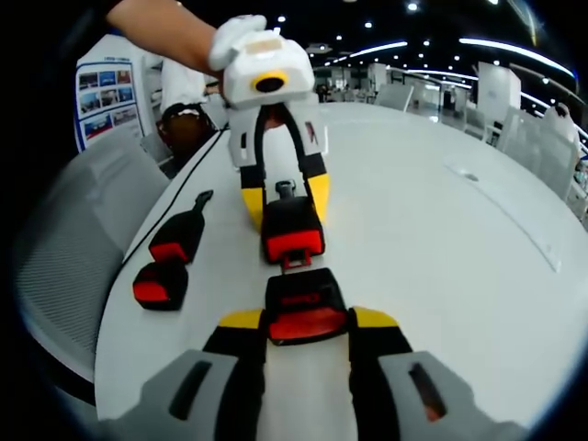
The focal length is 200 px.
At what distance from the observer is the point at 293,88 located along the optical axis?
0.395 feet

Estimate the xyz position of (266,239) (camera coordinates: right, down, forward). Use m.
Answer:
(-0.028, 0.012, 0.158)

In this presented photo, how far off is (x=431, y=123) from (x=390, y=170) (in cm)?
78.9

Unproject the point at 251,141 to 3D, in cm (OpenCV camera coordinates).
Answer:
(-4.6, -7.8, 16.5)

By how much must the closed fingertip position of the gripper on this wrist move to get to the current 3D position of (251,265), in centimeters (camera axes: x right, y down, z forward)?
(-4.9, -2.4, 4.6)

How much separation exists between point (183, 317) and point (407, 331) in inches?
7.02

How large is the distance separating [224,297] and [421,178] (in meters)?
0.323

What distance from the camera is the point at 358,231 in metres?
0.193

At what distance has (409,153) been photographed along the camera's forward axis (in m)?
0.362

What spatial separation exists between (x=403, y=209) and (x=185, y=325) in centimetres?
26.1

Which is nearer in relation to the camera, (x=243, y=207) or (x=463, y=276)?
(x=463, y=276)

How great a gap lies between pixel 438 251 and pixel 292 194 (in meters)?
0.183

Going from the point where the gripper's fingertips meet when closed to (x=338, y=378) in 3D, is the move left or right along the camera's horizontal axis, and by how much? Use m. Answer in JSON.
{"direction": "right", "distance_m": 0.020}

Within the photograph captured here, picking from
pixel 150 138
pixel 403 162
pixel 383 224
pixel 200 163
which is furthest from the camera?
pixel 150 138

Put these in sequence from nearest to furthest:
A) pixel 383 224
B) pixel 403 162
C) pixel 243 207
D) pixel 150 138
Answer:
1. pixel 383 224
2. pixel 243 207
3. pixel 403 162
4. pixel 150 138

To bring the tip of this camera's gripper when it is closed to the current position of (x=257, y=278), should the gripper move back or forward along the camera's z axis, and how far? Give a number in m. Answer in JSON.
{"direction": "forward", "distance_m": 0.035}

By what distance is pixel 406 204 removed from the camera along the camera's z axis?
22.2 centimetres

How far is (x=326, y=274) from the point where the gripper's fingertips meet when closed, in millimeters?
32

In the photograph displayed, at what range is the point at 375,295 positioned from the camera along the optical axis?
0.446ft

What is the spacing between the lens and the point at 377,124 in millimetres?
609

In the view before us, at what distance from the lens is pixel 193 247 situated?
18.0 centimetres

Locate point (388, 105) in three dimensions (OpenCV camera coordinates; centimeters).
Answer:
(69.0, -94.8, 120.6)

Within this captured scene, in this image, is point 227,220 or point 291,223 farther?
point 227,220

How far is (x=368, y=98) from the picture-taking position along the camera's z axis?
4.357 m

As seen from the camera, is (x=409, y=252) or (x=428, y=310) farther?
(x=409, y=252)

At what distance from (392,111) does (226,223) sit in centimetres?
122.2

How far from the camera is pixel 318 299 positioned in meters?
0.108
